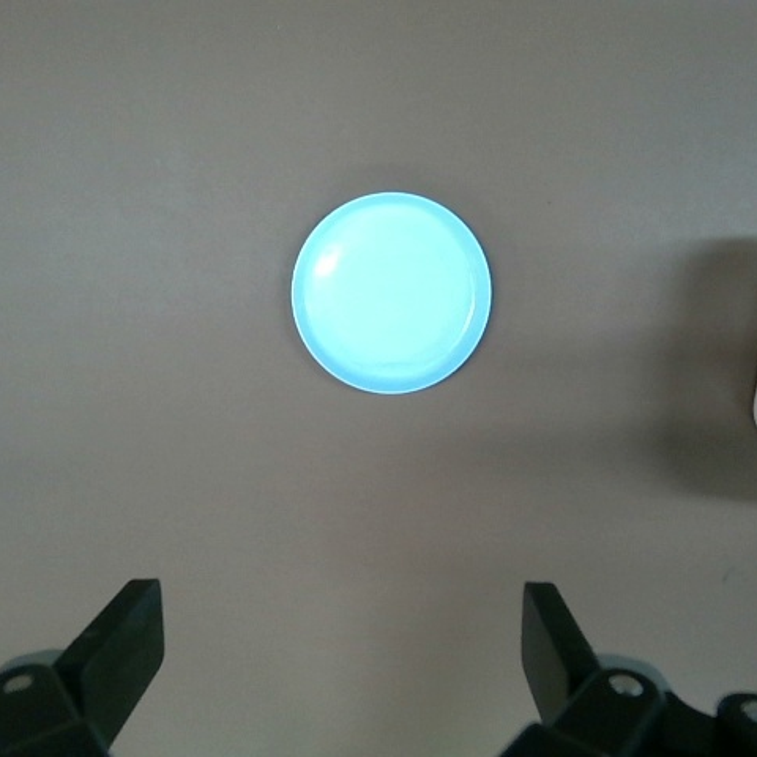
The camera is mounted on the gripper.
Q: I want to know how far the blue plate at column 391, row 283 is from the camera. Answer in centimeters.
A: 58.0 cm
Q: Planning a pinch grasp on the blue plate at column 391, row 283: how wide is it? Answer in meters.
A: 0.185 m
